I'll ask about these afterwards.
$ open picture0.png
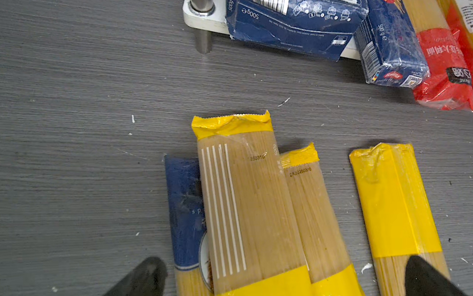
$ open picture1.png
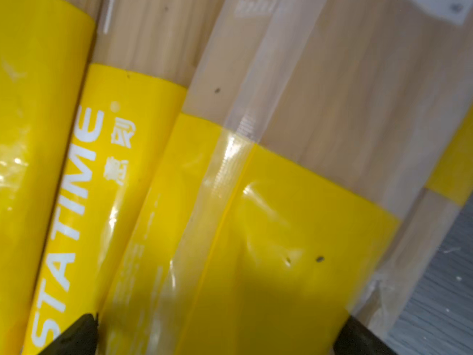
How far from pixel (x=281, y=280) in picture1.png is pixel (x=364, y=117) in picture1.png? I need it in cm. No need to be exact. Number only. 5
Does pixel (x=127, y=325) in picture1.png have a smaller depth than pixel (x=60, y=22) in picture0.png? Yes
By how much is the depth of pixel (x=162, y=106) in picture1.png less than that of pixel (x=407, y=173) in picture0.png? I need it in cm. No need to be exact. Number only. 20
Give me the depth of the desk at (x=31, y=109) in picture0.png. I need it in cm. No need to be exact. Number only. 31
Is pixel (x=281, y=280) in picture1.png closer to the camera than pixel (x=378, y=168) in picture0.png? Yes
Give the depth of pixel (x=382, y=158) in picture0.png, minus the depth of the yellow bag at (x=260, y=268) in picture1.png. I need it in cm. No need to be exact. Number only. 22
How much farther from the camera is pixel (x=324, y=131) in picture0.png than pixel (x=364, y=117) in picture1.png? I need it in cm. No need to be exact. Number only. 26
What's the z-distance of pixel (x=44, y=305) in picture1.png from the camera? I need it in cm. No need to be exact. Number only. 9
